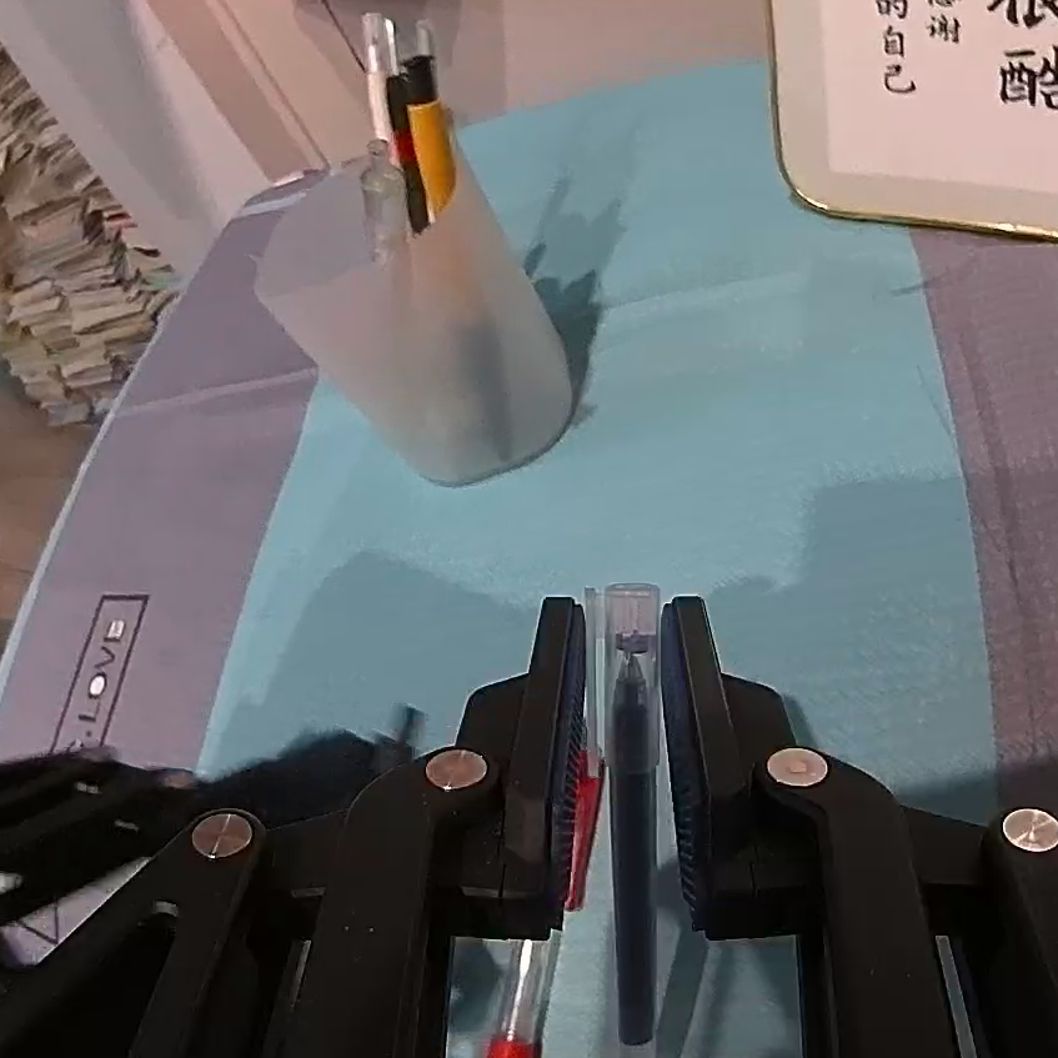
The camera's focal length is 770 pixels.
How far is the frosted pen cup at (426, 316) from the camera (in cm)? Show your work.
Actual size ~ 6.8 cm
Endpoints: (323, 373), (520, 265)
Apparent size = sqrt((520 - 323)**2 + (373 - 265)**2) = 225 px
Distance from the camera = focal length * actual size / apparent size = 770 * 6.8 / 225 = 23.3 cm
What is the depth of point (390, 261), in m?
0.190
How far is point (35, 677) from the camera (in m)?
0.274
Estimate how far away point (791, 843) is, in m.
0.072
